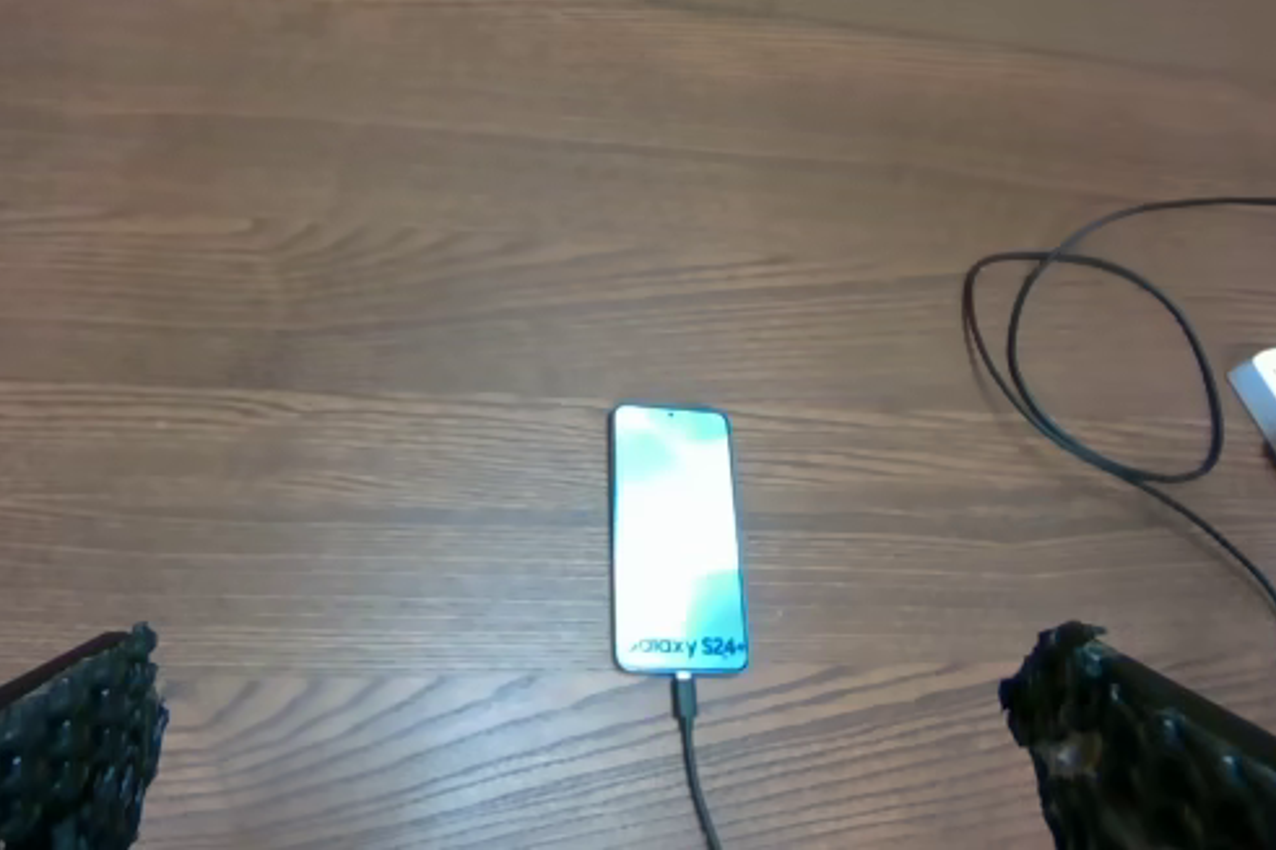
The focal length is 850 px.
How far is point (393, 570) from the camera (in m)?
0.46
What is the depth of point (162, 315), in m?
0.50
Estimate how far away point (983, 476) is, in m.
0.56
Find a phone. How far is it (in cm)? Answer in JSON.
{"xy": [676, 539], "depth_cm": 49.2}
